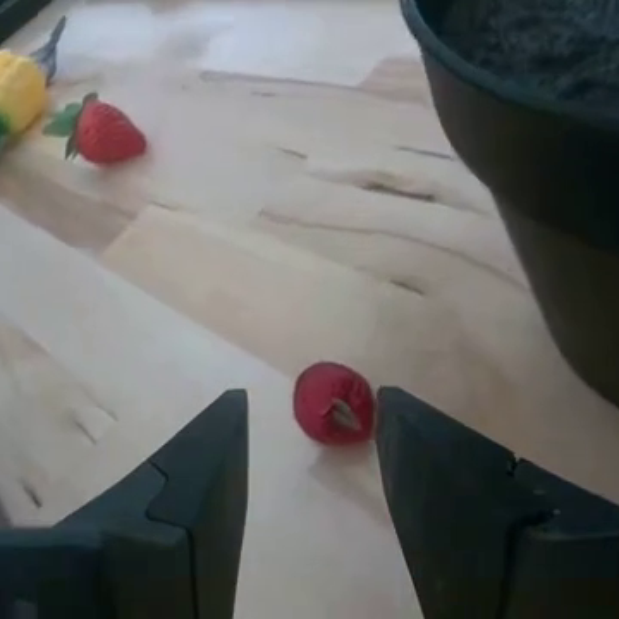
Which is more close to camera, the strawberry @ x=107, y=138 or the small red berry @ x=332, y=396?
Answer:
The small red berry
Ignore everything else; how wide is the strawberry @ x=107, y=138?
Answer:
3.6 centimetres
